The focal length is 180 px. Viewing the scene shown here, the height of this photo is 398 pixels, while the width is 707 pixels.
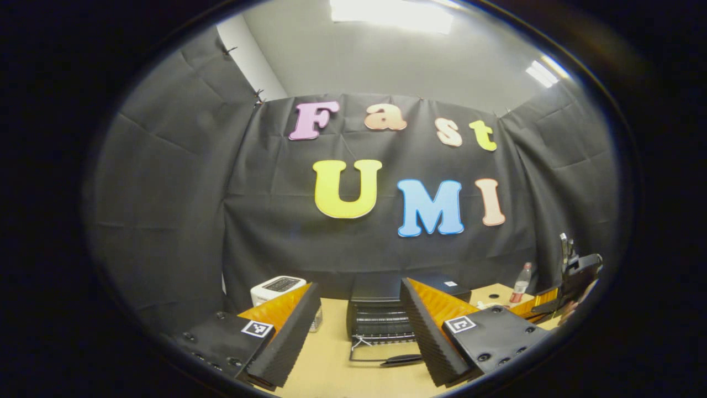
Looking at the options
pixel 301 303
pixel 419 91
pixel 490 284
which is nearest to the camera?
pixel 301 303

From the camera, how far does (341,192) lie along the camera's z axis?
2.831 feet

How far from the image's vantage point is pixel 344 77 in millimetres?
1819

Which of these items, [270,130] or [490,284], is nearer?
[490,284]

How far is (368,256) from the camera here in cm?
79.3

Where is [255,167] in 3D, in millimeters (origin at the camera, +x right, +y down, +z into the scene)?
(-559, -230, 882)

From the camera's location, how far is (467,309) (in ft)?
0.244

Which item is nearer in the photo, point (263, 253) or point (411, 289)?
point (411, 289)

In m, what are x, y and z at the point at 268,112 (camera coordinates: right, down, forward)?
(-0.608, -0.740, 1.009)

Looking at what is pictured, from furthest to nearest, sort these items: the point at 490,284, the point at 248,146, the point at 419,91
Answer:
the point at 419,91
the point at 248,146
the point at 490,284

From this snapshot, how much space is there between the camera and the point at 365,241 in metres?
0.809

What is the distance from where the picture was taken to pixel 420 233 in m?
0.807

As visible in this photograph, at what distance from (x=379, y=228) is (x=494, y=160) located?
0.968 metres

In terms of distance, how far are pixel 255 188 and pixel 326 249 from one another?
0.522m

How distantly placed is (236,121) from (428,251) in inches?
55.44

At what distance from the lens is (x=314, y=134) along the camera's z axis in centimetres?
95.8

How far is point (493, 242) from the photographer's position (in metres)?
0.741

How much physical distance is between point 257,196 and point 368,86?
2250 millimetres

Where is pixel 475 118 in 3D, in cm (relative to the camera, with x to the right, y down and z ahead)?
(95.0, -74.5, 97.2)

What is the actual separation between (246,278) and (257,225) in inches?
13.72

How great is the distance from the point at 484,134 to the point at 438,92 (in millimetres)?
1425

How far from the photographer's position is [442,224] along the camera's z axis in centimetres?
80.8

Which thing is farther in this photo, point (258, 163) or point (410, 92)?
point (410, 92)
